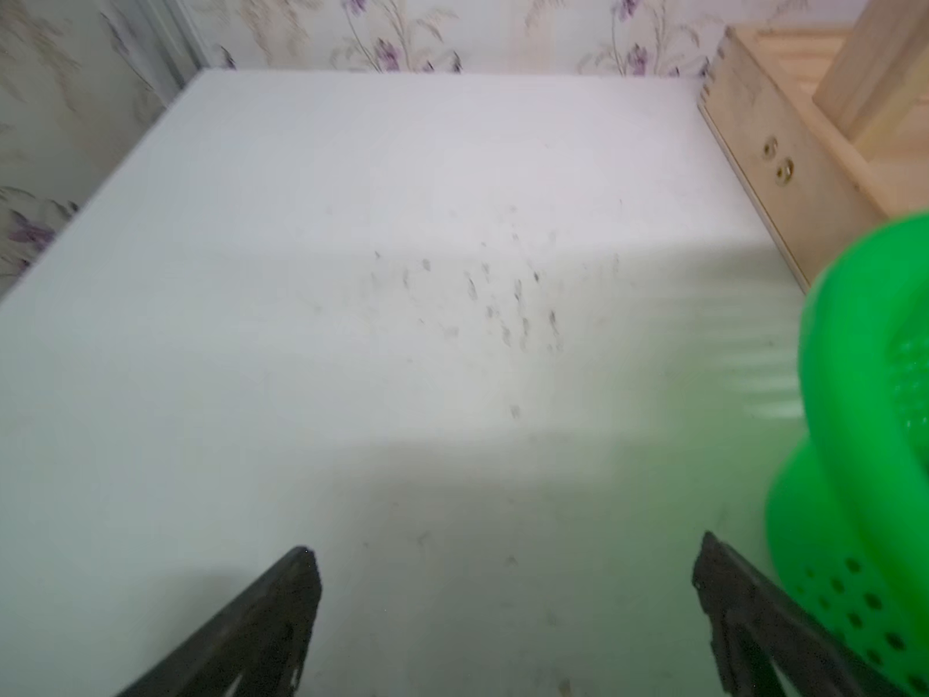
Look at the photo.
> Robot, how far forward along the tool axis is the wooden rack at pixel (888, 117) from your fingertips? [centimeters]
Roughly 15.1 cm.
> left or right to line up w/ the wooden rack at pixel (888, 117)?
Right!
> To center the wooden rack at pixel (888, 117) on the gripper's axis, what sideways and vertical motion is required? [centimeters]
Right: 18.1 cm, up: 9.4 cm.
